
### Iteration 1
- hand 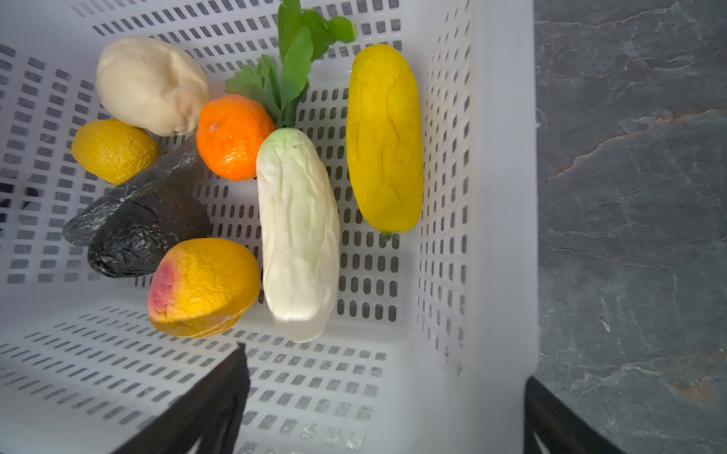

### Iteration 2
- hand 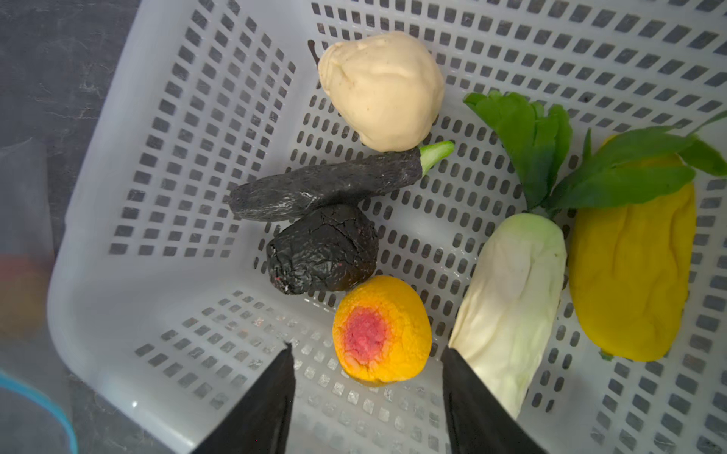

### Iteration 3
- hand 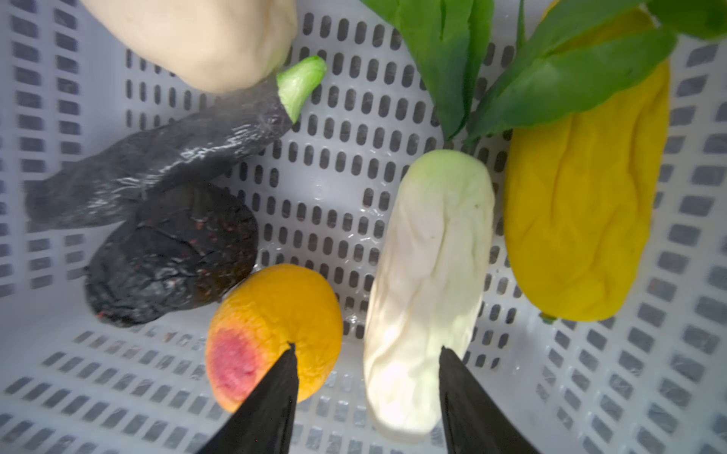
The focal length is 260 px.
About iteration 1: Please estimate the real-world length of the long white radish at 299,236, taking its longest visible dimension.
13.0 cm

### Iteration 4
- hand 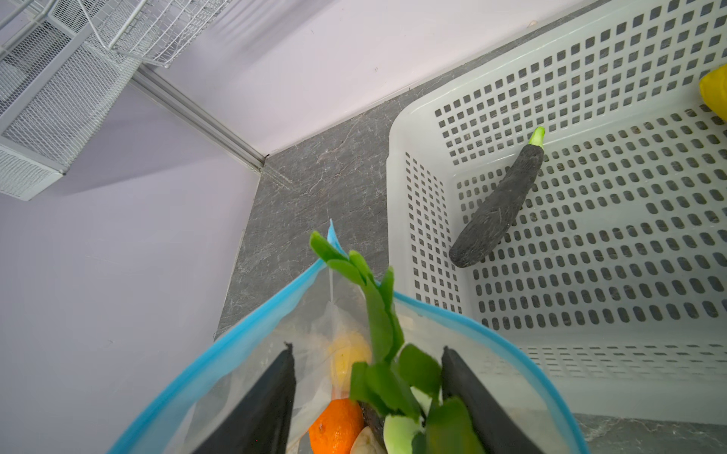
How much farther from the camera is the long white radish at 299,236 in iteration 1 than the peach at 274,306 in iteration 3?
4.6 cm
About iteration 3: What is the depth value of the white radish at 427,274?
10.6 cm
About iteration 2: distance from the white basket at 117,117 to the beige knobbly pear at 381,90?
14.4 cm
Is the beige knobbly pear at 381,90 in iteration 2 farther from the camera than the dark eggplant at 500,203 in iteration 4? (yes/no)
no
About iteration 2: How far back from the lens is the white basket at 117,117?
13.8 cm
